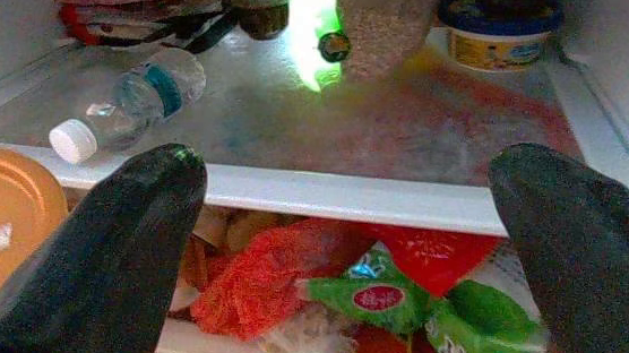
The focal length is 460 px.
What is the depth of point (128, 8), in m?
0.519
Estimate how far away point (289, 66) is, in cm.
46.7
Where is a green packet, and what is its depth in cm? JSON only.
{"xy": [375, 294], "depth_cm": 35.8}
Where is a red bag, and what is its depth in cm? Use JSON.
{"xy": [251, 298], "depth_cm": 39.5}
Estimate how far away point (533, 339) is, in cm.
31.3
